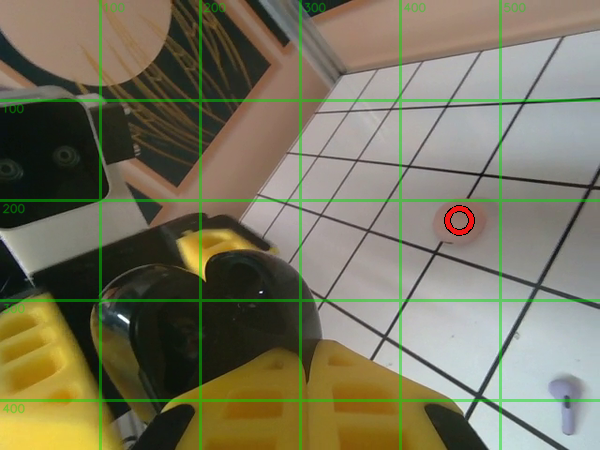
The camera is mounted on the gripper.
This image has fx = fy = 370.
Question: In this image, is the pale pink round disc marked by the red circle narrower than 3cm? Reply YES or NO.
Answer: NO.

